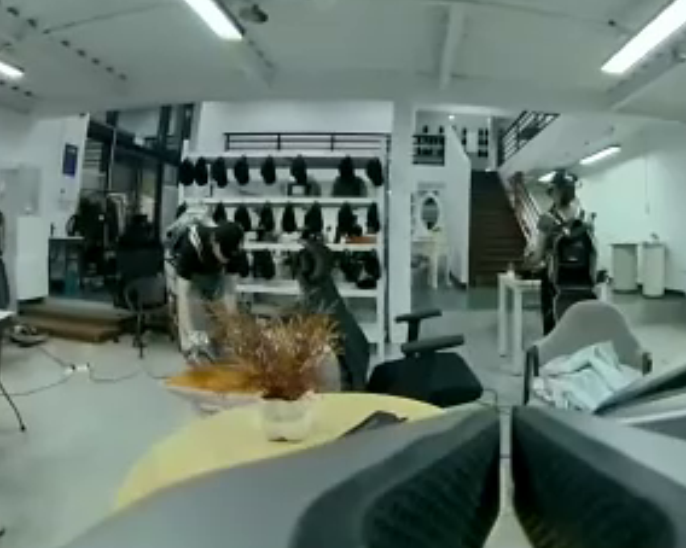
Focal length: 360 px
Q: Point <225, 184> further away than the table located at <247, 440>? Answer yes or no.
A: Yes
